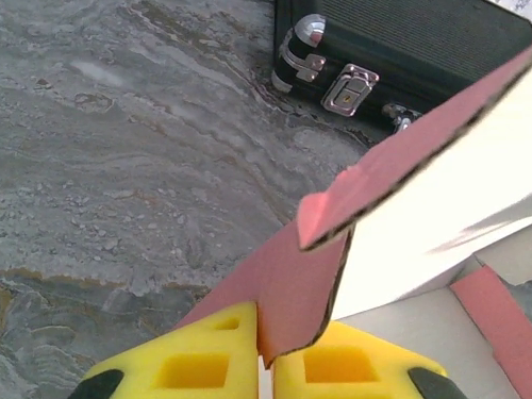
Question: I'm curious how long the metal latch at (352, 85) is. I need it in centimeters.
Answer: Roughly 3.8 cm.

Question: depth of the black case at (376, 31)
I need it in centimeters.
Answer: Roughly 29.7 cm.

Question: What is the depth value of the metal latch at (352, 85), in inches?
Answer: Roughly 11.4 in.

